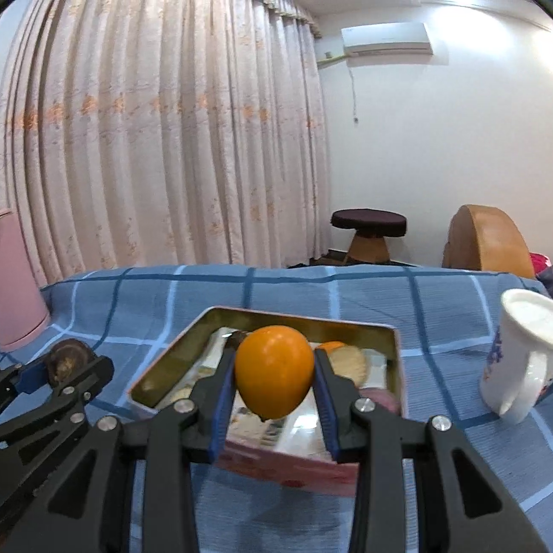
[request] Does the smooth orange fruit at [274, 360] measure under 7.4 cm across?
[reply] Yes
[request] Camera-relative depth: does the pale round slice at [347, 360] move closer or farther to get to the smooth orange fruit at [274, 360]?
[reply] Closer
